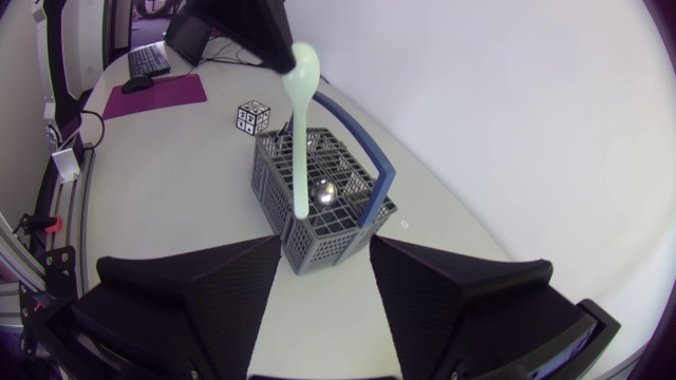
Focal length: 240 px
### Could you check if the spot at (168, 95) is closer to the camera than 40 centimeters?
Nope.

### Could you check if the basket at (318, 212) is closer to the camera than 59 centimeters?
Yep.

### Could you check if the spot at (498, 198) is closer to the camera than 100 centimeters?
Yep.

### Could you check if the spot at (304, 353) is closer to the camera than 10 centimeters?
Nope.

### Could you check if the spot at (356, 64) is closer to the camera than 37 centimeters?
Nope.

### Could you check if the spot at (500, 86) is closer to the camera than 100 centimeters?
Yep.

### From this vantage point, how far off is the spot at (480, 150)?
58.2 centimeters.

